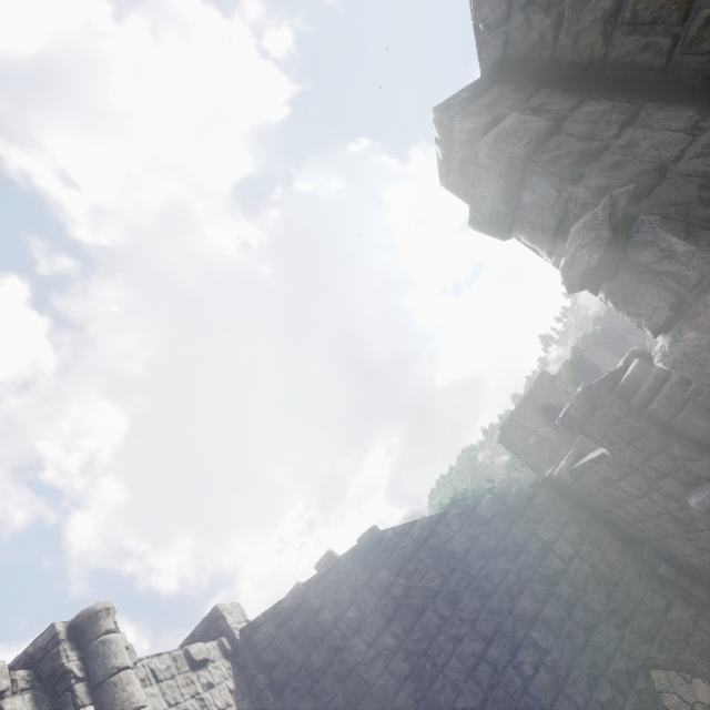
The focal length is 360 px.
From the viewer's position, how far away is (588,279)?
2.57 m

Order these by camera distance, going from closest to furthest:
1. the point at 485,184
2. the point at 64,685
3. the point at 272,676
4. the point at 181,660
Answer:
the point at 485,184 < the point at 64,685 < the point at 181,660 < the point at 272,676

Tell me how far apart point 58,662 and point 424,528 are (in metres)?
7.73

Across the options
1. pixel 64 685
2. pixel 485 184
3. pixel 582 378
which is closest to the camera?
pixel 485 184

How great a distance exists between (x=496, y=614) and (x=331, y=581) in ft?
13.6

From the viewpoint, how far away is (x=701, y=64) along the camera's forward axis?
2.77 m

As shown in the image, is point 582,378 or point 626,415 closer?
point 626,415

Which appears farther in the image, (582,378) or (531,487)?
(582,378)

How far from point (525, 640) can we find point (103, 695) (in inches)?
324

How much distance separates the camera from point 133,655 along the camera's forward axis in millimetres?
6441

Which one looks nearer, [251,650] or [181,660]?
[181,660]

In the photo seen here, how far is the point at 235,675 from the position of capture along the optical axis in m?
8.38

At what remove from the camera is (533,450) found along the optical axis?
2714 centimetres

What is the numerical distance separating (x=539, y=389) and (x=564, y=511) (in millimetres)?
21084

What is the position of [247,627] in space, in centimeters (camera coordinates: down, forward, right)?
(719, 938, -283)

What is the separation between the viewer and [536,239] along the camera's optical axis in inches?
125

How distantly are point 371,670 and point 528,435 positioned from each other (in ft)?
73.5

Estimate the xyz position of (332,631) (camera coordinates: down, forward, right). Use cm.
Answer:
(696, 892, -57)

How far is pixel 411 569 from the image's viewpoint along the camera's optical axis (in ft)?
30.5

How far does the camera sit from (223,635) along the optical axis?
9164 millimetres

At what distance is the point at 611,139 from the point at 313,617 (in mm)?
11063

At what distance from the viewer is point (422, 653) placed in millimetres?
8312

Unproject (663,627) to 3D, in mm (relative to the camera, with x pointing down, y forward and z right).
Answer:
(5976, 7789, 6779)
